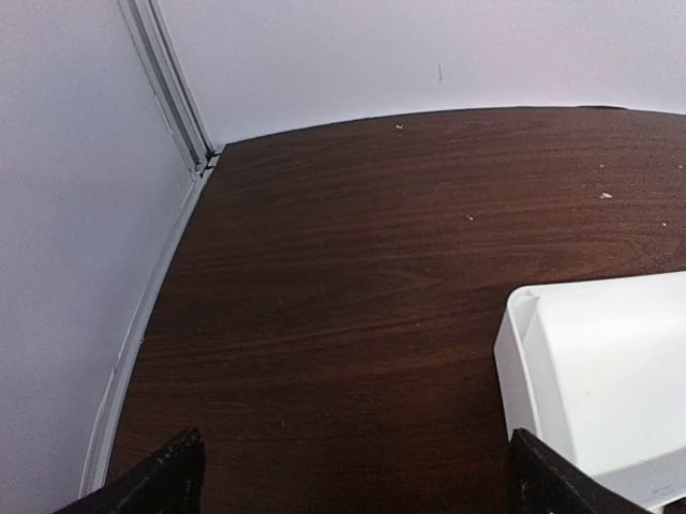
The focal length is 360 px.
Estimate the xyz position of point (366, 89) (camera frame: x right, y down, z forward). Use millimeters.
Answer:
(16, -207, 384)

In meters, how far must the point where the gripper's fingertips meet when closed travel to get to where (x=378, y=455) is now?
0.067

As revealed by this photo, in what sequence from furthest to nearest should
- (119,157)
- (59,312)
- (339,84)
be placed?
(339,84), (119,157), (59,312)

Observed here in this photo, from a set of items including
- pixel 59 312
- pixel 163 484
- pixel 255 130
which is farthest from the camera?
pixel 255 130

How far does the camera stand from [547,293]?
5.81 inches

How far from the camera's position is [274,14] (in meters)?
0.318

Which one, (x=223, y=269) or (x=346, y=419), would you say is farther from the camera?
(x=223, y=269)

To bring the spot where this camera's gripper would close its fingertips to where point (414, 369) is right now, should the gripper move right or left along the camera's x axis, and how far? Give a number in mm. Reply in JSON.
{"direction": "right", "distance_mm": 30}

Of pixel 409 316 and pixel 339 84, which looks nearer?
pixel 409 316

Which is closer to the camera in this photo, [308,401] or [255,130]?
[308,401]

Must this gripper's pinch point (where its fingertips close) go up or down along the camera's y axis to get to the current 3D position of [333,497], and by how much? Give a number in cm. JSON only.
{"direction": "down", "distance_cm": 5.0}

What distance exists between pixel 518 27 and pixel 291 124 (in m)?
0.298

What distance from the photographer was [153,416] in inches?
7.00

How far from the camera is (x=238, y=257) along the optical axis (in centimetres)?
25.6

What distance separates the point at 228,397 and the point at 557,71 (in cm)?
47.7

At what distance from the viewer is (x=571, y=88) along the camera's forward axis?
0.363 m

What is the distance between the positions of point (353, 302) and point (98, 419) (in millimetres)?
193

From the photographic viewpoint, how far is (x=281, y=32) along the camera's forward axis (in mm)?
333

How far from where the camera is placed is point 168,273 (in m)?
0.258

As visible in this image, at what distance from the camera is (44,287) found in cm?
18.0

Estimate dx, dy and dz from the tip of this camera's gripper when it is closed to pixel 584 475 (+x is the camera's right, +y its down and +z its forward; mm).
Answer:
(53, -5, -31)

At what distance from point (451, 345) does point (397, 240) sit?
0.283ft

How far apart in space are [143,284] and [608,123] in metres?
0.518

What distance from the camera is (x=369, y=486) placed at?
0.141m

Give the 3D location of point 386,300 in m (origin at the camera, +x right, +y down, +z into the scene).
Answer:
(0.020, 0.019, 0.210)

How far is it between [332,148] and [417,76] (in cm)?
14.1

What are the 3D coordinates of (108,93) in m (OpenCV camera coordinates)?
(-0.230, -0.165, 0.261)
